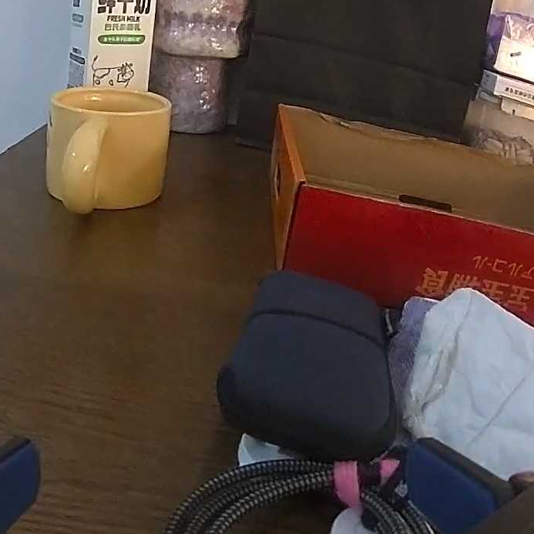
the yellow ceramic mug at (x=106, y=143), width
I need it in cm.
9cm
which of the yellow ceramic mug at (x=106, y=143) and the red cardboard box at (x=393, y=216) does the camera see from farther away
the yellow ceramic mug
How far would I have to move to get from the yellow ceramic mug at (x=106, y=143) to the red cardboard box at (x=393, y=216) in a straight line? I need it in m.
0.21m
